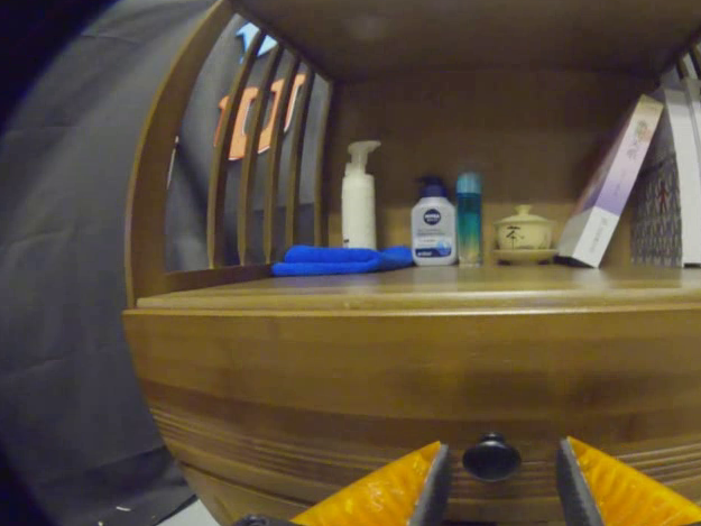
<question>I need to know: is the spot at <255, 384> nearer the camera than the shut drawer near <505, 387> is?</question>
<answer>no</answer>
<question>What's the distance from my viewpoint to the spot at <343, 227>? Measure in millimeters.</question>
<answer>491 millimeters</answer>
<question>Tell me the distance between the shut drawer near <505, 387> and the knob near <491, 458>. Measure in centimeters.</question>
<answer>3.9 centimeters</answer>
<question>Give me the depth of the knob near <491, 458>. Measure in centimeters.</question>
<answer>12.7 centimeters</answer>
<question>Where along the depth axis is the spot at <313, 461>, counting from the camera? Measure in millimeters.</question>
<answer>181 millimeters</answer>
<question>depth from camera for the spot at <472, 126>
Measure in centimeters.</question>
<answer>49.0 centimeters</answer>
